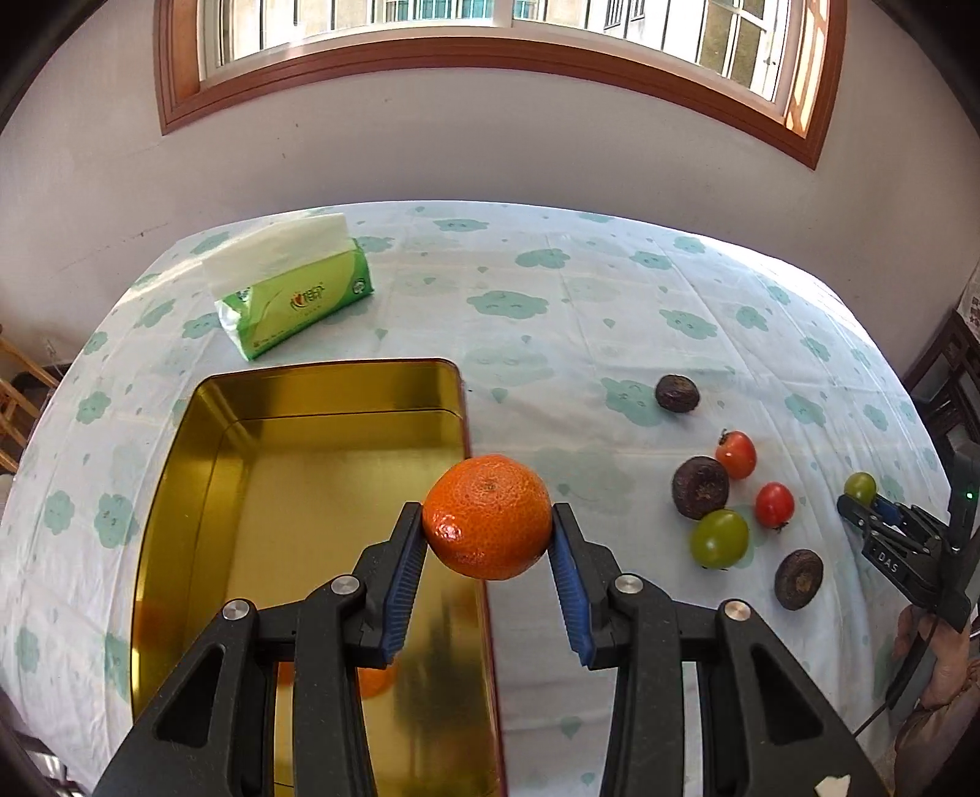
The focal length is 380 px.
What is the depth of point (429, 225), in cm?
43.3
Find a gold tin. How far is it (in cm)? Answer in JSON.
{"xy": [291, 469], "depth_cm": 21.7}
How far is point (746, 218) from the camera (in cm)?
65.9
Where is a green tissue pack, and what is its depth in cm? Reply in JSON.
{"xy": [274, 281], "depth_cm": 25.3}
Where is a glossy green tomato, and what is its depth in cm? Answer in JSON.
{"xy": [719, 541], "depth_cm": 17.3}
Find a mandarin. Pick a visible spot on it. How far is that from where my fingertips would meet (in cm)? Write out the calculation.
Where the fingertips would meet: pixel (486, 515), depth: about 13.1 cm
Mandarin: pixel (488, 510), depth: about 10.2 cm
Ahead = object depth - fingertip depth = 10.2 - 13.1 = -2.9 cm
Right of the fingertips: about 0.1 cm
Down from the fingertips: about -0.9 cm
Straight-line distance = sqrt(ahead^2 + right^2 + down^2) = sqrt((-2.9)^2 + 0.1^2 + (-0.9)^2) = 3.0 cm
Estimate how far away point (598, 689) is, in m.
0.150
